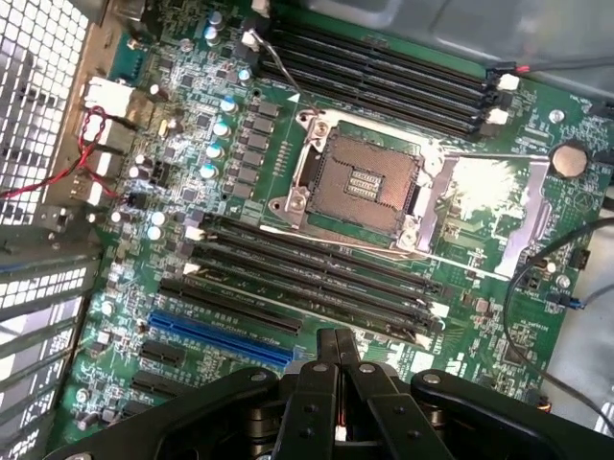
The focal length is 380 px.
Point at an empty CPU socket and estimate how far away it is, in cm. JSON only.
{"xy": [363, 182], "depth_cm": 22.9}
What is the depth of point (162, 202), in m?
0.234
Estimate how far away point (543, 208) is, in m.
0.167
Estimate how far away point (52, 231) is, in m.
0.213
